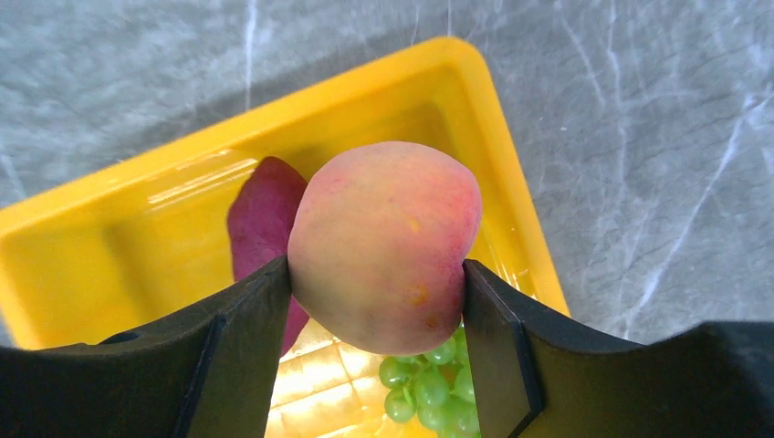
> Tell me the width of the peach-coloured round toy fruit at (385,225) in the real world. Reply in plain English.
To fit around the peach-coloured round toy fruit at (385,225), the fingers should spread 2.3 inches.
> Which of these is closer to the viewer: the yellow tray at (114,242) or the peach-coloured round toy fruit at (385,225)? Reply in plain English.
Comparing how far the yellow tray at (114,242) and the peach-coloured round toy fruit at (385,225) are from the camera, the nearer is the peach-coloured round toy fruit.
